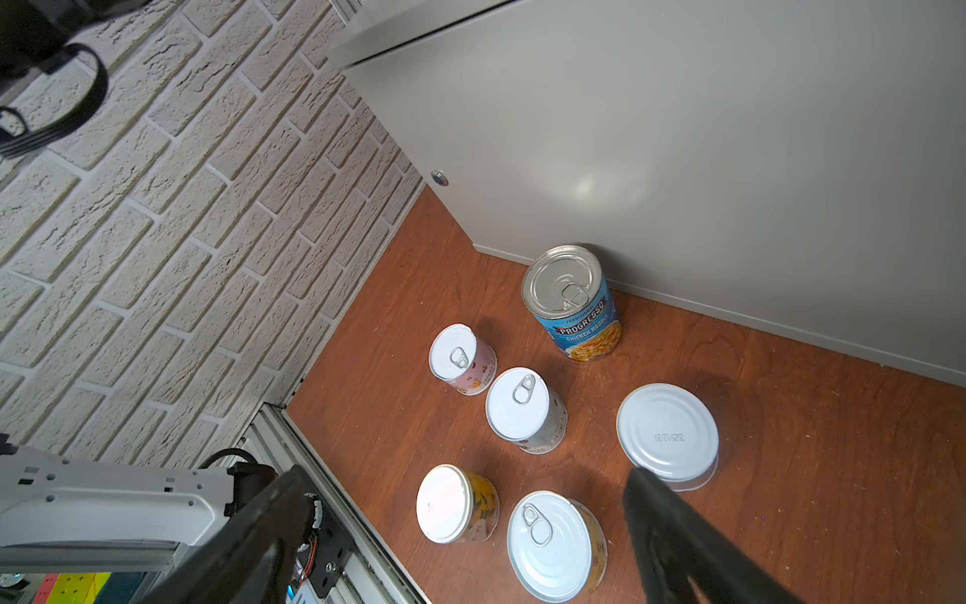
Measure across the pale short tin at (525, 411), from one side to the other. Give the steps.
Actual span ≈ 7.2 cm
Edge pixels: (500, 437), (550, 388)
Span in the image = √((550 - 500)² + (437 - 388)²) = 70 px
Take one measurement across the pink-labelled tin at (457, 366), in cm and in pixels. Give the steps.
Actual span ≈ 6.9 cm
Edge pixels: (444, 381), (481, 339)
Span in the image = √((481 - 444)² + (381 - 339)²) = 56 px
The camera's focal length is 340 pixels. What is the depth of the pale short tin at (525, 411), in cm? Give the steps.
Distance from the camera = focal length × actual span / span in the image = 340 × 7.2 / 70 = 35.0 cm
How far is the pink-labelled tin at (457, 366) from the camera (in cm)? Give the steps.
Distance from the camera = focal length × actual span / span in the image = 340 × 6.9 / 56 = 41.9 cm
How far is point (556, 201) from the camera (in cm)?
35.8
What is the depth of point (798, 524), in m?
0.266
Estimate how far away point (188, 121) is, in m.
0.560
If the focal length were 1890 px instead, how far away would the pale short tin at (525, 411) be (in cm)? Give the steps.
Distance from the camera = focal length × actual span / span in the image = 1890 × 7.2 / 70 = 194.4 cm
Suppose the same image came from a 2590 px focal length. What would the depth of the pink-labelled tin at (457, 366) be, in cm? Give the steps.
Distance from the camera = focal length × actual span / span in the image = 2590 × 6.9 / 56 = 319.1 cm
